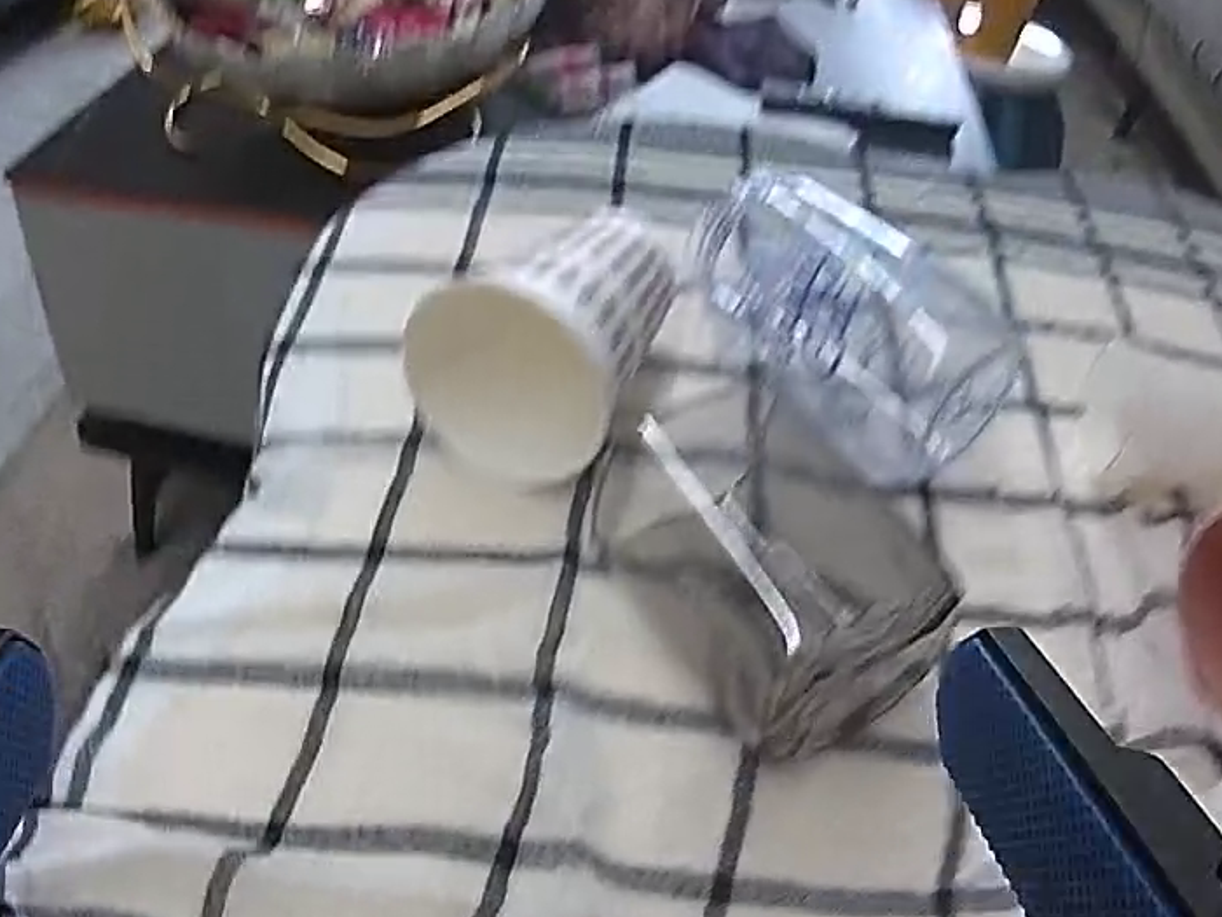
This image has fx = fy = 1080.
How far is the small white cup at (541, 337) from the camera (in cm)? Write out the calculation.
Physical span ≈ 6.6 cm
Edges: (435, 286), (628, 379)
Apparent span = sqrt((628 - 435)^2 + (379 - 286)^2) = 214 px
Depth = focal length * physical span / apparent span = 1080 * 6.6 / 214 = 33.3 cm
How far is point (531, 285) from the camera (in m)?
0.325
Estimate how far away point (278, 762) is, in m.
0.268
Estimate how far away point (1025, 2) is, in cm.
123.5
